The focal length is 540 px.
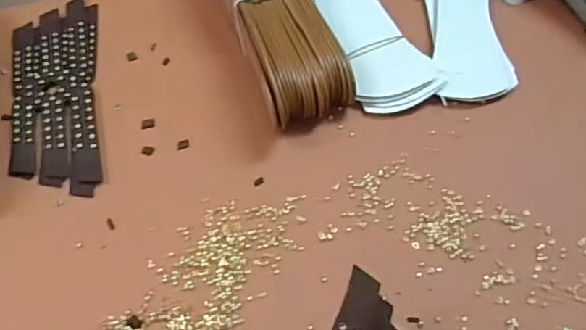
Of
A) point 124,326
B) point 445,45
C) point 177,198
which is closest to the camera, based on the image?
point 124,326

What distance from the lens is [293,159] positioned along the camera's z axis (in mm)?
464

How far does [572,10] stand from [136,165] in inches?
18.07

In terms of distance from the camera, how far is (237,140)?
1.553ft

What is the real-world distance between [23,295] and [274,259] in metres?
0.185

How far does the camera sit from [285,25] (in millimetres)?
468

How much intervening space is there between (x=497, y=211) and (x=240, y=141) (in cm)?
22.2

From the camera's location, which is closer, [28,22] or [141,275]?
[141,275]

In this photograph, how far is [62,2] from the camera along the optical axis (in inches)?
21.47

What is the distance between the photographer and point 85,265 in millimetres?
415

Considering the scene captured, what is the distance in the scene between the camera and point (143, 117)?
485mm

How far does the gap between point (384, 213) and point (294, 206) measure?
0.073 metres

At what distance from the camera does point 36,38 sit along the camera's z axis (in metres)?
0.517

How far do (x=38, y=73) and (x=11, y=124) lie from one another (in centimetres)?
5.7

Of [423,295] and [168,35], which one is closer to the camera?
[423,295]

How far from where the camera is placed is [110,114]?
48.1 cm

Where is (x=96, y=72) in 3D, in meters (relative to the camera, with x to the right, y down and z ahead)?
(-0.186, -0.088, 0.505)

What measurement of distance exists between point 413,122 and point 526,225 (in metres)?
0.125

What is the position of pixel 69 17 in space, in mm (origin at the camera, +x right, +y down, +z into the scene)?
(-229, -151, 539)

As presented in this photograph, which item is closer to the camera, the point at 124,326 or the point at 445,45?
the point at 124,326

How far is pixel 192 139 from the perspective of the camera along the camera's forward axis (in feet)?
1.556

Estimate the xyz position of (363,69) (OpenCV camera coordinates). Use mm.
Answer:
(66, -89, 497)

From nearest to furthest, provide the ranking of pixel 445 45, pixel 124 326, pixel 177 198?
pixel 124 326, pixel 177 198, pixel 445 45
